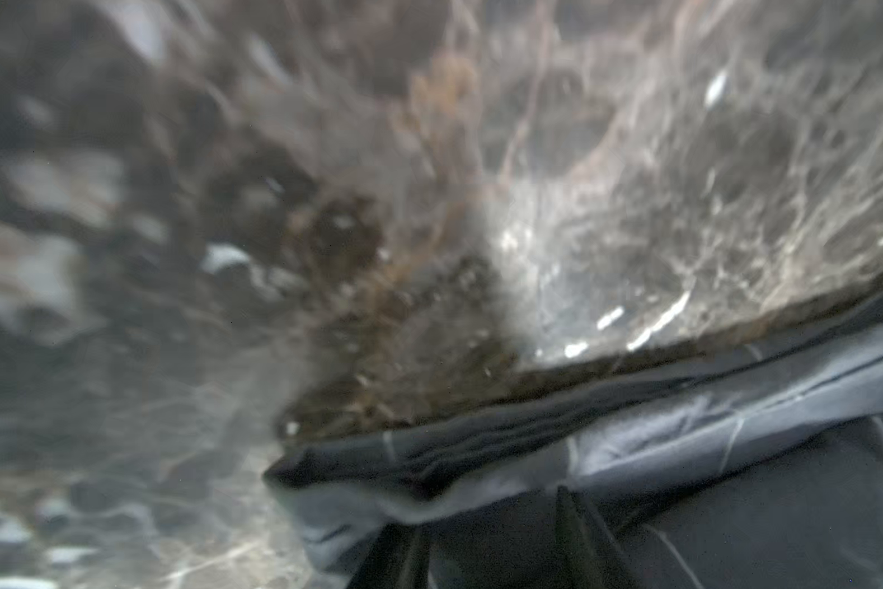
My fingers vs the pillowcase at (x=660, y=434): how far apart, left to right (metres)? Right 0.042 m
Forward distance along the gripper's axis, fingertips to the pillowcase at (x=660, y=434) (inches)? 0.3 in
